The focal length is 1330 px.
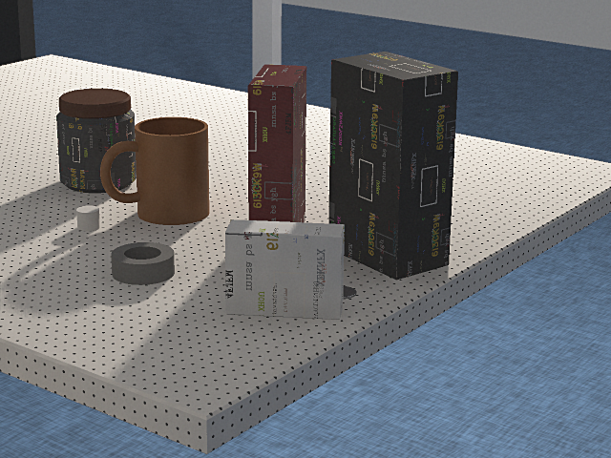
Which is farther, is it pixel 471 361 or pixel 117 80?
pixel 471 361

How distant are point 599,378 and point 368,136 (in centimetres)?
170.7

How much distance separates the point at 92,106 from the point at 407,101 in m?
0.381

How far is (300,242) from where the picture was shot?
1.045 m

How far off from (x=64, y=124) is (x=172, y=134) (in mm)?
118

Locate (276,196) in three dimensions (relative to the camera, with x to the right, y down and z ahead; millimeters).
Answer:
(-26, -30, 1194)

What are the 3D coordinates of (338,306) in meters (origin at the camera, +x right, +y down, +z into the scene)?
(0.026, 0.062, 1.060)

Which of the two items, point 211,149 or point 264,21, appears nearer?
point 211,149

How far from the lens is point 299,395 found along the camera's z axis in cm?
99.3

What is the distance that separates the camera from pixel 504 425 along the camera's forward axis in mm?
2515

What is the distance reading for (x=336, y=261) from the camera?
41.22 inches

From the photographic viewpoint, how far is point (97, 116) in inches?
52.58

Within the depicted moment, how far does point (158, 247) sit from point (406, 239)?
21.6cm

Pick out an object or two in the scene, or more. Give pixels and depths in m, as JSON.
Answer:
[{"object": "cap", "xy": [88, 218], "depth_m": 1.251}, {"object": "box", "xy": [277, 144], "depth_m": 1.178}]

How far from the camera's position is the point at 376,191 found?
1143 mm

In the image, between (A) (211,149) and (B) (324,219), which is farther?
(A) (211,149)

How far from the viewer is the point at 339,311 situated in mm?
1061

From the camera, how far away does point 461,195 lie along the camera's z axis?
1371 millimetres
